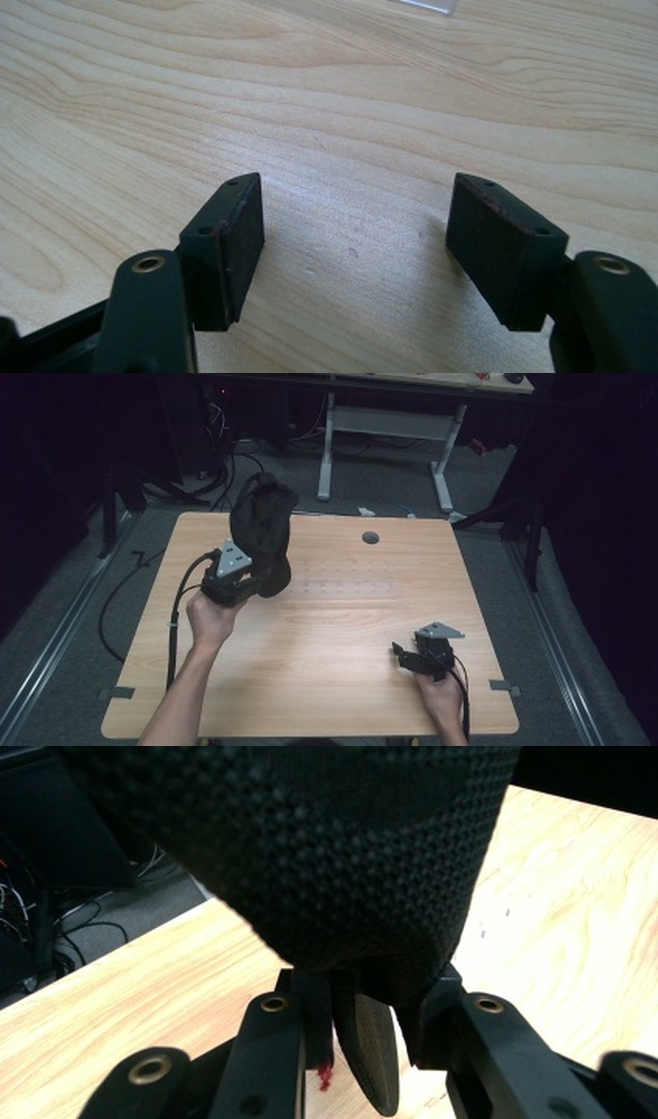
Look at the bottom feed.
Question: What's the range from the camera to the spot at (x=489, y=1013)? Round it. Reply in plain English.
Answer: The range from the camera to the spot at (x=489, y=1013) is 7 cm.

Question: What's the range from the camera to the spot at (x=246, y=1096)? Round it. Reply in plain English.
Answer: The range from the camera to the spot at (x=246, y=1096) is 5 cm.

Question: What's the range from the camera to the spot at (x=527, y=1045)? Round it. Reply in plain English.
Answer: The range from the camera to the spot at (x=527, y=1045) is 6 cm.

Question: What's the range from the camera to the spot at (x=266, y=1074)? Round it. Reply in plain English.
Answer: The range from the camera to the spot at (x=266, y=1074) is 6 cm.

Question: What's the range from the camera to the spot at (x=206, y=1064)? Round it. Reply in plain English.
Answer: The range from the camera to the spot at (x=206, y=1064) is 7 cm.

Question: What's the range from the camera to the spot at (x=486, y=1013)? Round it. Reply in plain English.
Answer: The range from the camera to the spot at (x=486, y=1013) is 7 cm.

